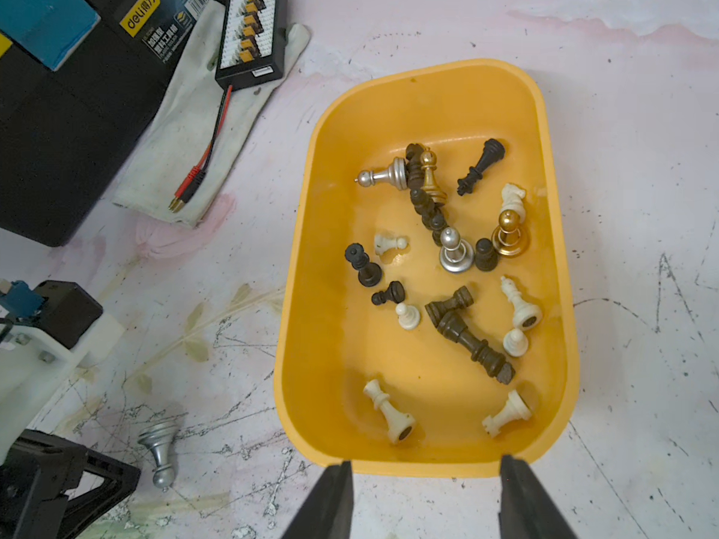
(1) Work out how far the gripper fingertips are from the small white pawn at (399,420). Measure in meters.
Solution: 0.162 meters
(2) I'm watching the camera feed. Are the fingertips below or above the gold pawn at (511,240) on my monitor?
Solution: Below
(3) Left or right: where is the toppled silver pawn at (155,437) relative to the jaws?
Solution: Left
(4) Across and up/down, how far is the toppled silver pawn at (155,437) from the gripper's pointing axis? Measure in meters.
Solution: 0.200 meters to the left / 0.164 meters down
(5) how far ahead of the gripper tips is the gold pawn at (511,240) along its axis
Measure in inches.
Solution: 7.5 inches
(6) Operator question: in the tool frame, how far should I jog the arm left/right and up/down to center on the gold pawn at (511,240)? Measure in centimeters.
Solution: 6.2 centimeters to the right / 2.9 centimeters down
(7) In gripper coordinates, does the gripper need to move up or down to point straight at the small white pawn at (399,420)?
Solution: Down
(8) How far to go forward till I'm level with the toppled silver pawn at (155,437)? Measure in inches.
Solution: 5.9 inches
